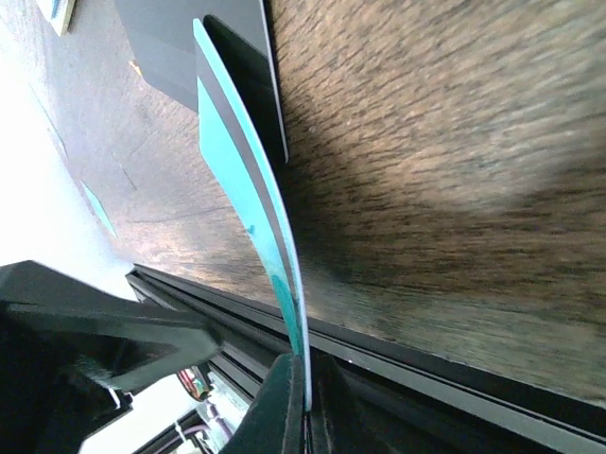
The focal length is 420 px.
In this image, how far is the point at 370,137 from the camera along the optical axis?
72 mm

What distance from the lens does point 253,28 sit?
0.269 ft

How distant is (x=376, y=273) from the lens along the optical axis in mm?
90

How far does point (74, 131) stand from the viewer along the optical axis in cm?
35.8

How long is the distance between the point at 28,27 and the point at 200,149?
0.884 feet

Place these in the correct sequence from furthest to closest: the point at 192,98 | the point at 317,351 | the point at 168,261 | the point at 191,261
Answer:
the point at 168,261
the point at 191,261
the point at 317,351
the point at 192,98

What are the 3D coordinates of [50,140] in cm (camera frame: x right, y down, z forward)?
(-40.5, -13.9, 65.5)

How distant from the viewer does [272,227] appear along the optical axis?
4.18 inches

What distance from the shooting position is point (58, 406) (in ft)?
0.511

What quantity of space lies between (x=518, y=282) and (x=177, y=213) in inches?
6.74

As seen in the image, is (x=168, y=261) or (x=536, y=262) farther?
(x=168, y=261)

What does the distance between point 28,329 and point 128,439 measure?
68.2cm

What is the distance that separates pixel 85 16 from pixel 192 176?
3.42 inches

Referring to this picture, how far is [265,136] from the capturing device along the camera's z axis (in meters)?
0.098

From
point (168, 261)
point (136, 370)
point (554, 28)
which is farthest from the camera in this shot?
point (168, 261)

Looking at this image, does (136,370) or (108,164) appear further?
(108,164)

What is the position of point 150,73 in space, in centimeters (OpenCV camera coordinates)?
(-5.2, -5.2, 13.9)

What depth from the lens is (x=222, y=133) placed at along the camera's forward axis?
0.111m

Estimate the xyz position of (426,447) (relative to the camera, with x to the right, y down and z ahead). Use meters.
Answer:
(0.037, 0.065, 0.122)

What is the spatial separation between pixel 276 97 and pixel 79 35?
0.163 metres

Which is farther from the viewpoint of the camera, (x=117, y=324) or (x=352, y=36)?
(x=117, y=324)

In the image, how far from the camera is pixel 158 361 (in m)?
0.148

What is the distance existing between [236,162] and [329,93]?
0.044 m
